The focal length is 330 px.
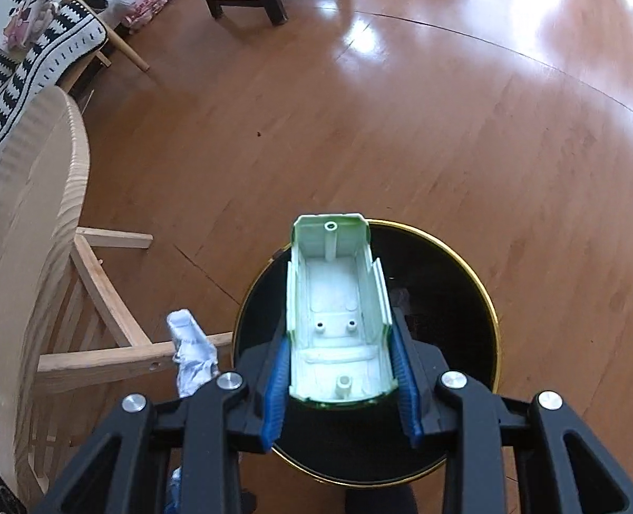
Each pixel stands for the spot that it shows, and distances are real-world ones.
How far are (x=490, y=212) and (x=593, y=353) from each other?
1.032 feet

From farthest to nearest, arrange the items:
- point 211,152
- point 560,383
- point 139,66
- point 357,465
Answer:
1. point 139,66
2. point 211,152
3. point 560,383
4. point 357,465

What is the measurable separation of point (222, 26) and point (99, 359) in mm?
1141

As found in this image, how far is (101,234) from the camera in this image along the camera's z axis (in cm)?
59.0

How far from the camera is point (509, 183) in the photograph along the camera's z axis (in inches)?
19.27

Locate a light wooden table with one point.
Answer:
(50, 211)

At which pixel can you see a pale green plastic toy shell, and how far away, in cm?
(334, 312), 12.2 cm

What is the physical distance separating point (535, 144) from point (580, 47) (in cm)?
40.8

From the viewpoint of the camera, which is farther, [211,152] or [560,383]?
[211,152]

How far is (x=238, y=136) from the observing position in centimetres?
72.2

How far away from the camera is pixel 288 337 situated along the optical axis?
0.106 meters

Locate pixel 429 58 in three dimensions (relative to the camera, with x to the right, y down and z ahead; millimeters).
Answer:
(251, -452, 605)

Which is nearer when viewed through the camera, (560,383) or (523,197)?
(560,383)

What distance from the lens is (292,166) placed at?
0.646m

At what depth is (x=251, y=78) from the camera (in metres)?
0.770

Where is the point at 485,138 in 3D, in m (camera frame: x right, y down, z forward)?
(0.318, -0.223, 0.523)

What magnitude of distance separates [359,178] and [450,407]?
550 millimetres

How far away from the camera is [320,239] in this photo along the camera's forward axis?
13.6cm

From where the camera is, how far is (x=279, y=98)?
71.2 cm
